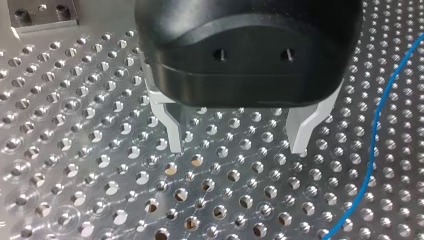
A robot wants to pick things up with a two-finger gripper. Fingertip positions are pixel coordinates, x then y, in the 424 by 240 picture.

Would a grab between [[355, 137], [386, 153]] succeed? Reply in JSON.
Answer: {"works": true}

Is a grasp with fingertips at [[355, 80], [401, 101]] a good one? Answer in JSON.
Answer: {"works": false, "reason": "off_balance"}

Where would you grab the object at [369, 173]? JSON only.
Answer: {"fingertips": [[357, 127], [386, 140]]}

